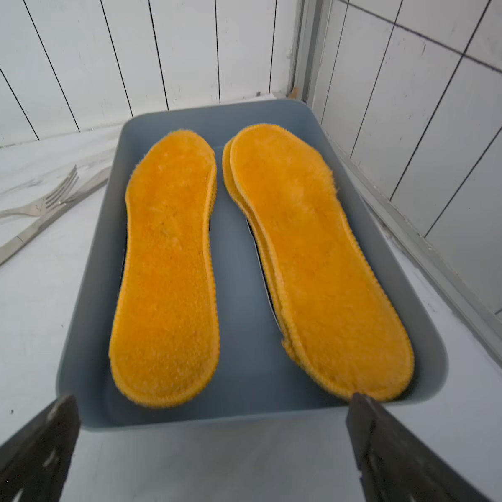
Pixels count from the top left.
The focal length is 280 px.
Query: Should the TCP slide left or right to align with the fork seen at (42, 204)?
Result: Left.
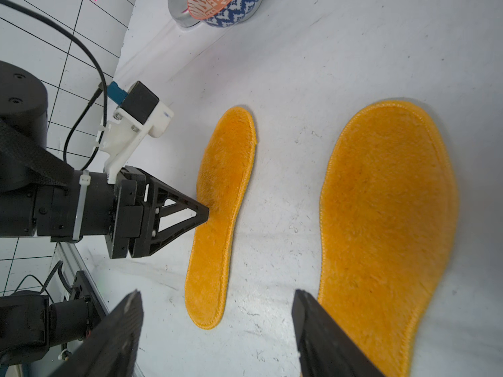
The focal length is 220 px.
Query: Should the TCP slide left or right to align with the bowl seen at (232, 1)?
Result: Right.
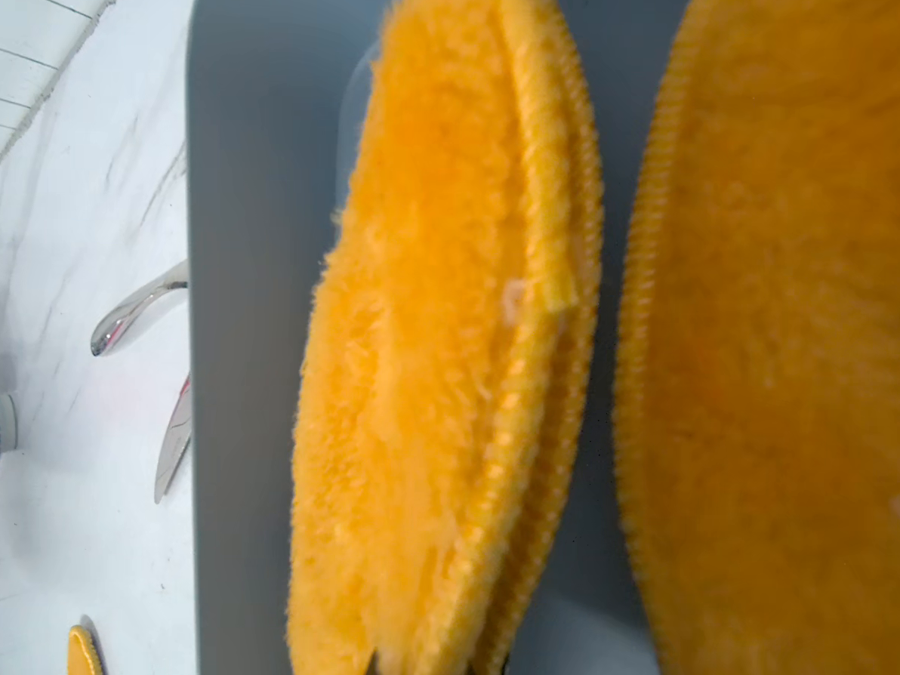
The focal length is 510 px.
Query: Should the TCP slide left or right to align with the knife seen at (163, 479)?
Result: Left.
